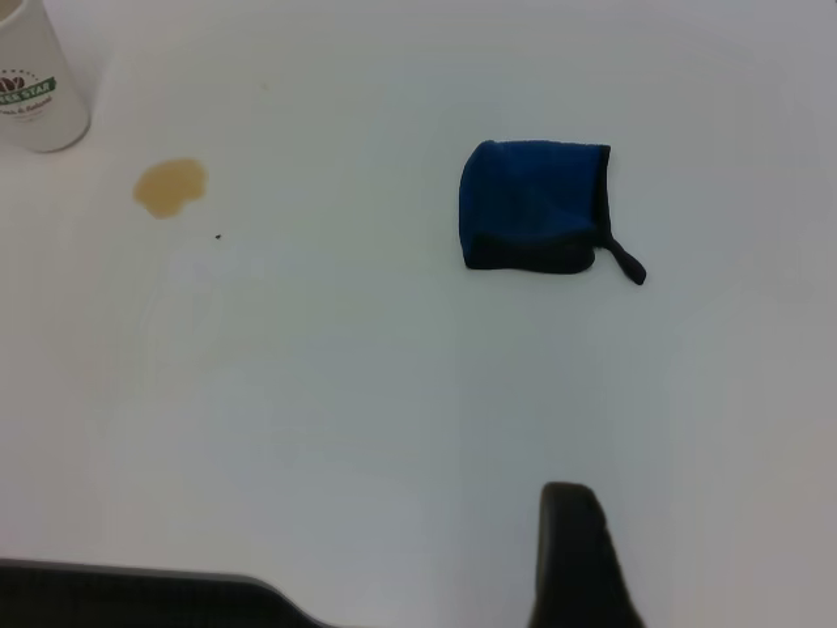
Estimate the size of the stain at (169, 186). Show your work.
Actual span ≈ 5.5 cm
Opposite edges: (144, 205), (200, 164)
Apparent span = √((200 - 144)² + (205 - 164)²) = 69 px
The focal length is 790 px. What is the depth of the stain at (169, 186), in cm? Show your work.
Distance = focal length × actual span / apparent span = 790 × 5.5 / 69 = 63.0 cm
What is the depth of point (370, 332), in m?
0.556
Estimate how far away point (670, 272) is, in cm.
58.3
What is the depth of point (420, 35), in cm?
71.8
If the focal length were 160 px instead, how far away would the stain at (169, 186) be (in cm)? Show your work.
Distance = focal length × actual span / apparent span = 160 × 5.5 / 69 = 12.8 cm
